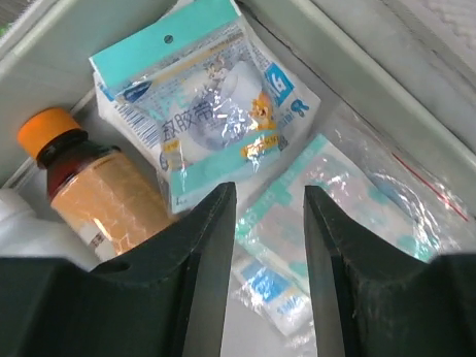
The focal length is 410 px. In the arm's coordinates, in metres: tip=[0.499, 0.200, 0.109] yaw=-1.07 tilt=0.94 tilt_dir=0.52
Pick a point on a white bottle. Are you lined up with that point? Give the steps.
White bottle: pixel (4, 225)
Spot straight below the gripper: (274, 187)
Gap right in the picture ≈ -0.138 m
Gap up in the picture ≈ -0.019 m
Picture right, in the arm's axes = (cos(yaw), sin(yaw)) = (cos(-1.07), sin(-1.07)) = (0.480, -0.877)
Picture up, in the arm's axes = (-sin(yaw), cos(yaw)) = (0.877, 0.480)
Move = gap right × picture right + gap up × picture up = -0.138 × (0.480, -0.877) + (-0.019) × (0.877, 0.480) = (-0.083, 0.112) m
Goal = tip + move = (0.499, 0.200) + (-0.083, 0.112) = (0.416, 0.312) m
Length of the move = √((-0.083)² + 0.112²) = 0.139 m
Lined up (within 0.02 m)? 0.139 ≥ 0.02, so no
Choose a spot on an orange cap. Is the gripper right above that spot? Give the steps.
Orange cap: pixel (49, 124)
Spot straight below the gripper: (274, 187)
Gap right in the picture ≈ -0.114 m
Gap up in the picture ≈ 0.033 m
Picture right, in the arm's axes = (cos(yaw), sin(yaw)) = (cos(-1.07), sin(-1.07)) = (0.480, -0.877)
Picture up, in the arm's axes = (-sin(yaw), cos(yaw)) = (0.877, 0.480)
Move = gap right × picture right + gap up × picture up = -0.114 × (0.480, -0.877) + 0.033 × (0.877, 0.480) = (-0.026, 0.116) m
Goal = tip + move = (0.499, 0.200) + (-0.026, 0.116) = (0.473, 0.316) m
Length of the move = √((-0.026)² + 0.116²) = 0.119 m
Lined up (within 0.02 m)? 0.119 ≥ 0.02, so no
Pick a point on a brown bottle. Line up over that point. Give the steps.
Brown bottle: pixel (98, 191)
Spot straight below the gripper: (274, 187)
Gap right in the picture ≈ -0.085 m
Gap up in the picture ≈ -0.001 m
Picture right, in the arm's axes = (cos(yaw), sin(yaw)) = (cos(-1.07), sin(-1.07)) = (0.480, -0.877)
Picture up, in the arm's axes = (-sin(yaw), cos(yaw)) = (0.877, 0.480)
Move = gap right × picture right + gap up × picture up = -0.085 × (0.480, -0.877) + (-0.001) × (0.877, 0.480) = (-0.042, 0.074) m
Goal = tip + move = (0.499, 0.200) + (-0.042, 0.074) = (0.457, 0.274) m
Length of the move = √((-0.042)² + 0.074²) = 0.085 m
Lined up already (within 0.02 m)? 0.085 ≥ 0.02, so no
